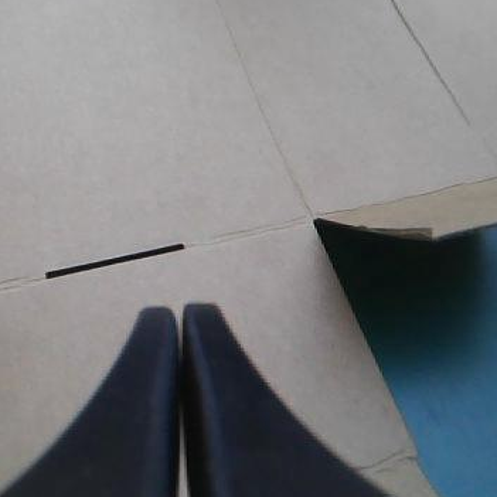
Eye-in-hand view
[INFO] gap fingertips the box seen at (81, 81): 264 millimetres.
